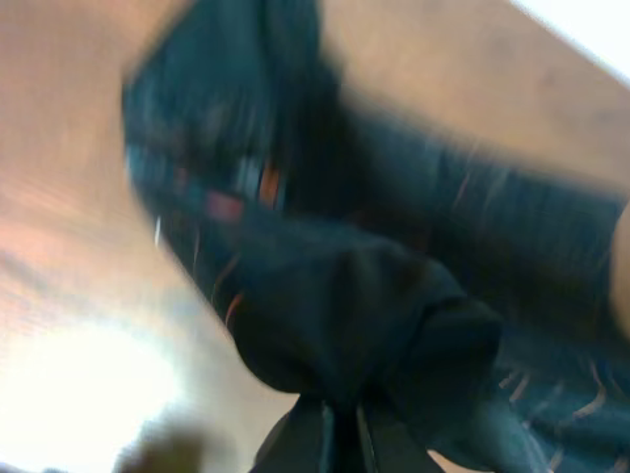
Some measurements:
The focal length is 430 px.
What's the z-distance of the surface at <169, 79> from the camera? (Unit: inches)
17.1 in
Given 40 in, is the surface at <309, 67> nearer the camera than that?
yes
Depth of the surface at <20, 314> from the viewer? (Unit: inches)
14.7 in
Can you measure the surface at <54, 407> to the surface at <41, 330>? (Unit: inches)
2.6 in
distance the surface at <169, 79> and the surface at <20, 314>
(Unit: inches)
9.9 in
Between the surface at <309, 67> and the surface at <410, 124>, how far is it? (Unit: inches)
5.3 in
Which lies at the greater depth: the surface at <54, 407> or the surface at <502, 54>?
the surface at <502, 54>
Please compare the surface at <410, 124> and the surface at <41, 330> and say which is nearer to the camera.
the surface at <41, 330>
